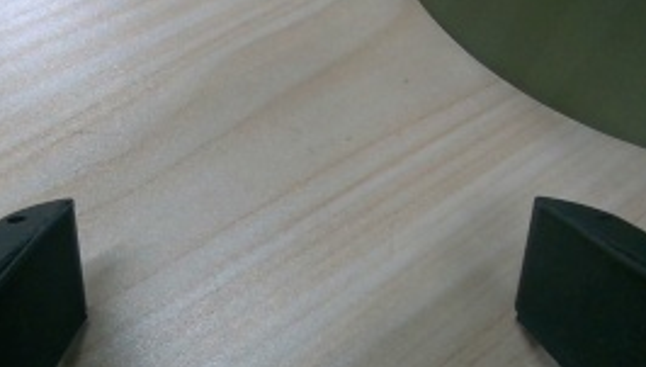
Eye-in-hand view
How far away does the bucket at (601, 10) sit from the point where this was shot in m?
0.108 meters

How far away does point (462, 290) sit from the point where this was shot in m?
0.107 meters

How far away does point (304, 137) sit from the point where this was shot in m?
0.120 meters

